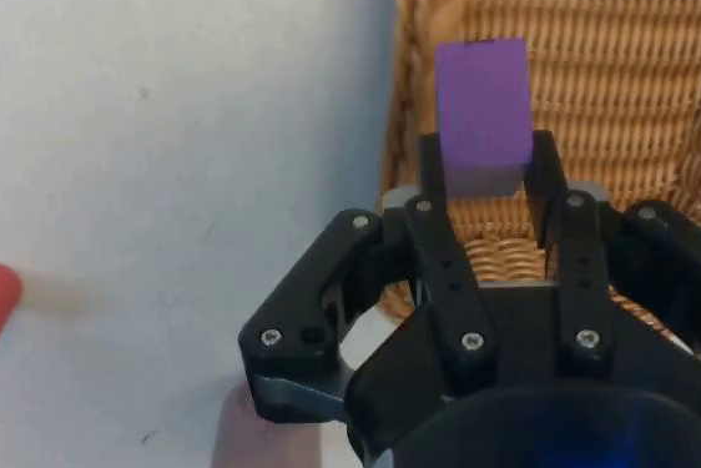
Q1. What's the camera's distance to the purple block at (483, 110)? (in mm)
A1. 212 mm.

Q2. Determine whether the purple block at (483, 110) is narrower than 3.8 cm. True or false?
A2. True.

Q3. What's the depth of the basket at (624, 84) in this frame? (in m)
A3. 0.378 m.

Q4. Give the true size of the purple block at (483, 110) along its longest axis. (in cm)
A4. 4.4 cm.

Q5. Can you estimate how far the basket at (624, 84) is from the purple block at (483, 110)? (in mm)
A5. 196 mm.

